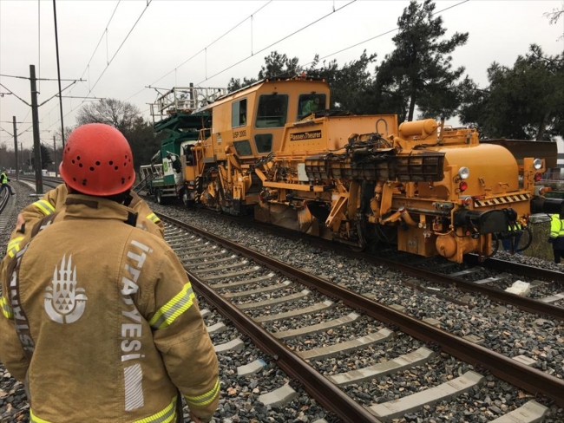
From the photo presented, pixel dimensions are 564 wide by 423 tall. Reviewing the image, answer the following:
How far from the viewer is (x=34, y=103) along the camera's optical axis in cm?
1812

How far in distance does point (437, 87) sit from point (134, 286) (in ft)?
90.8

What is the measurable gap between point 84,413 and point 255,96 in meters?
10.0

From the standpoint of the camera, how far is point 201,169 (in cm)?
1498

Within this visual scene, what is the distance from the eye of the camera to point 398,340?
4273 millimetres

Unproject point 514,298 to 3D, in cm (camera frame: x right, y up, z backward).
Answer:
(271, -101, -501)

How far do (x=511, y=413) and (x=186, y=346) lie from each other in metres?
2.64

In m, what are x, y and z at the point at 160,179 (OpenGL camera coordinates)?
(-5.30, 1.39, -18.88)

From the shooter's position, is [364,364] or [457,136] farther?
[457,136]

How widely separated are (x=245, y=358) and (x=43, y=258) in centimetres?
288

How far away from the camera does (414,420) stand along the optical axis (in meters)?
3.01

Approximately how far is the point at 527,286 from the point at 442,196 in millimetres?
1519

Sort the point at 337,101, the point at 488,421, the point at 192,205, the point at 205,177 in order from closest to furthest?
the point at 488,421 < the point at 205,177 < the point at 192,205 < the point at 337,101

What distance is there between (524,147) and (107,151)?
7121 millimetres

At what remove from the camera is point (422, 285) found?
580 cm

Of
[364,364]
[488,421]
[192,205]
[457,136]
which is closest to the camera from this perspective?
[488,421]

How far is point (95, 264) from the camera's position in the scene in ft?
4.72

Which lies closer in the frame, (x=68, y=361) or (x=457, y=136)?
(x=68, y=361)

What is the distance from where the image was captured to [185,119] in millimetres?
16891

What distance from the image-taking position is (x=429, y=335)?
4.13 meters

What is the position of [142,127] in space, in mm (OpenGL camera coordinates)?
(-15450, 9289, -47781)

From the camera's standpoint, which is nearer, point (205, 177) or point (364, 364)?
point (364, 364)

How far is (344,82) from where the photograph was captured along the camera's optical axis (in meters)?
29.5
